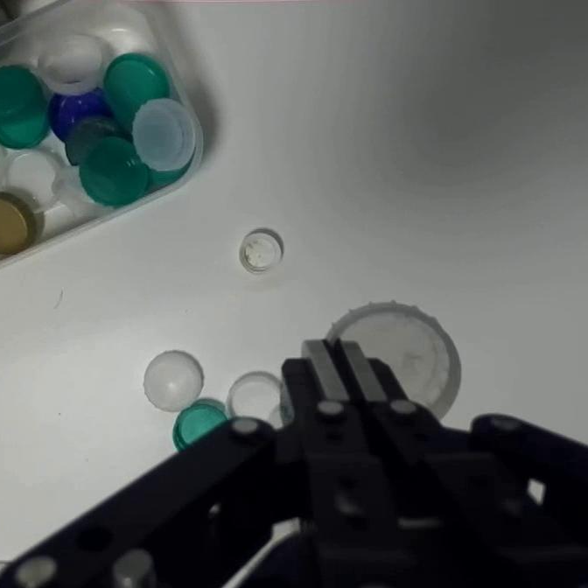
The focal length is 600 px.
In the real world, how wide is the small white cap? Answer: 2.9 cm.
